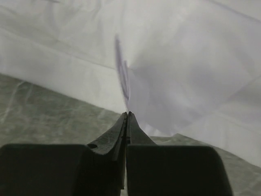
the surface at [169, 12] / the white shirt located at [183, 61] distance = 86 millimeters
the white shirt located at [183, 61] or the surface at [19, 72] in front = The white shirt located at [183, 61]
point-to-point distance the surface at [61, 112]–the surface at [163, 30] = 260 millimeters
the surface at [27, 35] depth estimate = 308 millimeters
